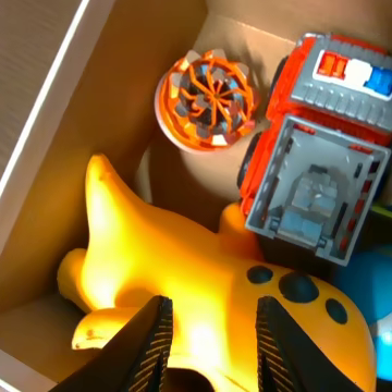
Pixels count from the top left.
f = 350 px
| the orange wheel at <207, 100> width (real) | 2.0in |
